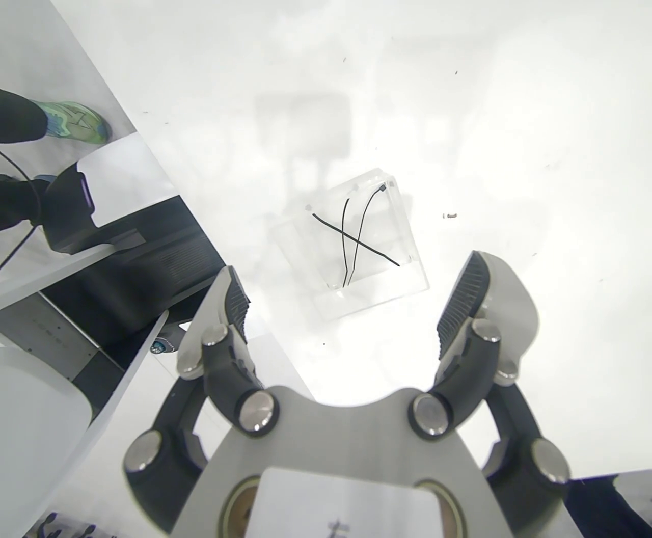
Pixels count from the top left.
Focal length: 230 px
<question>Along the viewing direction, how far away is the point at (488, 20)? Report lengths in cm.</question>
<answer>14.5 centimetres</answer>
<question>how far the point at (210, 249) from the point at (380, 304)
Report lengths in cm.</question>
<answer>56.0 centimetres</answer>
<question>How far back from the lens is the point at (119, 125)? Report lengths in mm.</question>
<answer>790 millimetres</answer>
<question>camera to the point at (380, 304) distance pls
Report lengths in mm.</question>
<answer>238 millimetres</answer>
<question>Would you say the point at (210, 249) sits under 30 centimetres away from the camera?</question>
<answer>No</answer>
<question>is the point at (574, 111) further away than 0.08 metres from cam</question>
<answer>Yes</answer>
